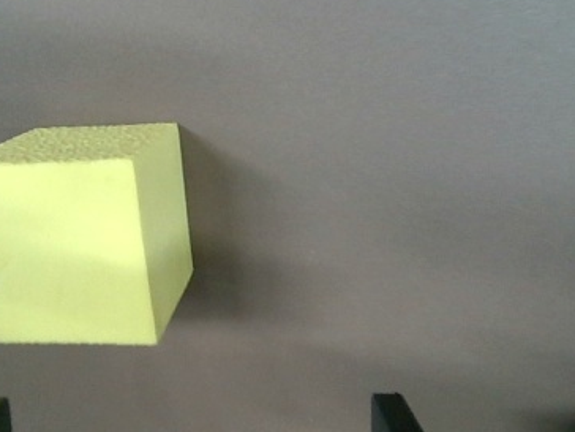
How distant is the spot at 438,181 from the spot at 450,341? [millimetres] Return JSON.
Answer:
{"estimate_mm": 68}
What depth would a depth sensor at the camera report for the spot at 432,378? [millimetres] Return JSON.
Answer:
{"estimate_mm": 265}
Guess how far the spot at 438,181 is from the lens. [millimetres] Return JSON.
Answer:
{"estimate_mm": 236}
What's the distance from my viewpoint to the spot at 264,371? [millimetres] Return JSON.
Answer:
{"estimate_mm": 269}
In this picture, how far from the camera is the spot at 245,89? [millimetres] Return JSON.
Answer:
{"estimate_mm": 228}
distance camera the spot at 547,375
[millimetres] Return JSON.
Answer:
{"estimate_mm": 261}
